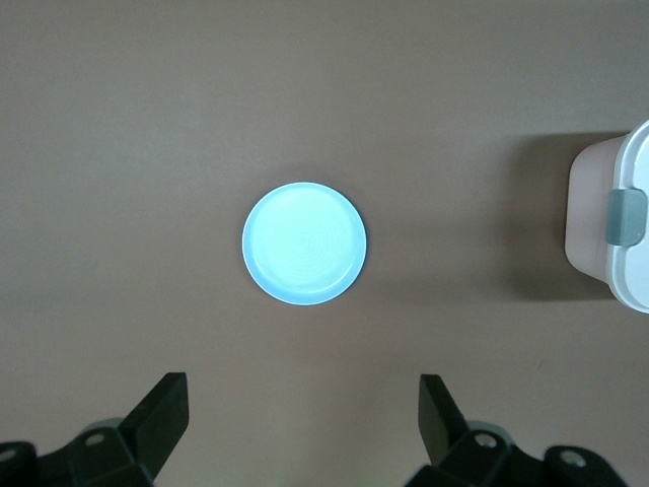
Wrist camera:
Q1. What distance lies between the light blue plate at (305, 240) and the tips of the gripper? Tell me briefly.
A1. Roughly 44.6 cm.

